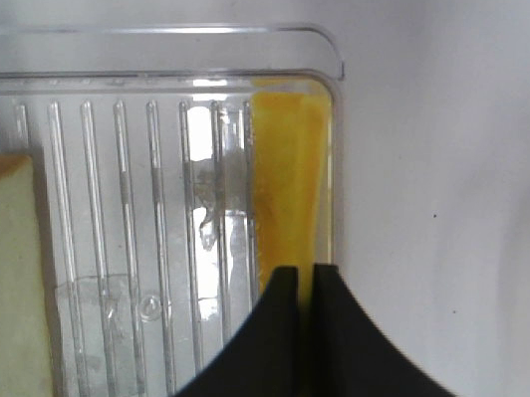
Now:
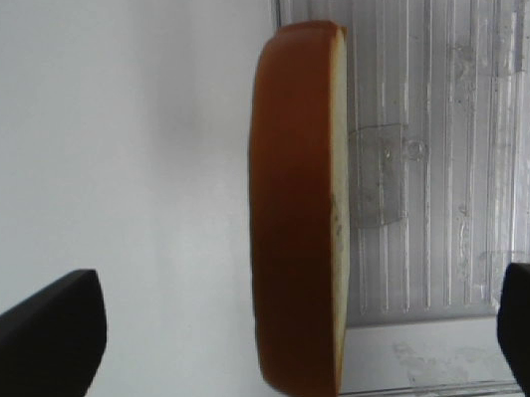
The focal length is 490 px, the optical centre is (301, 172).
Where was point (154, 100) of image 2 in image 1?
out of view
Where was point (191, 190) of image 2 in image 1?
out of view
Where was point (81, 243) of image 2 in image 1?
out of view
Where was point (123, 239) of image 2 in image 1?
out of view
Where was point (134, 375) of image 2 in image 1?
out of view
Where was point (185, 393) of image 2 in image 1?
out of view
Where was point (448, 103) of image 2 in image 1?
[192, 249]
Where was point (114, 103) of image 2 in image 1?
out of view
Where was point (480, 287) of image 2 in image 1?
out of view
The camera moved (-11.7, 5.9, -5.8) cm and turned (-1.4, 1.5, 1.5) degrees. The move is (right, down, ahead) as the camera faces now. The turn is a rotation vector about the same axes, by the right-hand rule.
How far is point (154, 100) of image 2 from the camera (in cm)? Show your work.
In image 1: out of view, so can't triangulate
Depth by eye ≈ 23.1 cm
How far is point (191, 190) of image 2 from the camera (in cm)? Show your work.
In image 1: out of view, so can't triangulate
Depth by eye ≈ 24.1 cm
